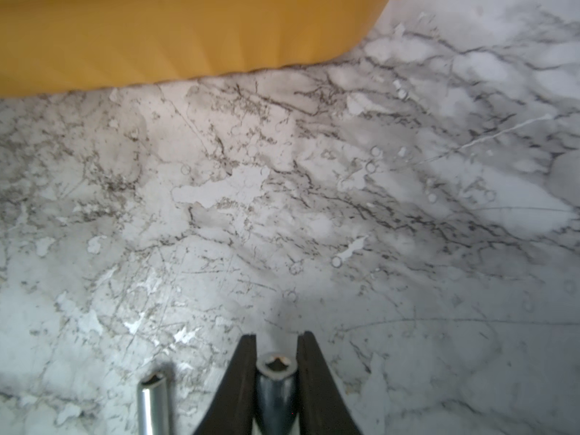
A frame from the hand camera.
Q1. Give the depth of the spot at pixel (506, 401) relative to the camera. Use inches. Answer in JSON.
A1. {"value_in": 4.7}

Q2. Tell me how far into the scene the spot at pixel (467, 210) sits, measured from the camera. Use inches. Answer in JSON.
A2. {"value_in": 4.9}

Q3. Say whether the spot at pixel (56, 410) is located less than 9 inches from the camera that shot this. Answer in JSON.
A3. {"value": true}

Q4. What distance separates the spot at pixel (348, 168) from the camera? Use inches. Answer in JSON.
A4. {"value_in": 4.8}

Q5. From this vantage point, how far off is the spot at pixel (549, 50)? Use inches. Answer in JSON.
A5. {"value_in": 5.3}

Q6. Please give distance of the spot at pixel (506, 401) from the spot at pixel (348, 168). Use inches. Answer in JSON.
A6. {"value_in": 4.8}

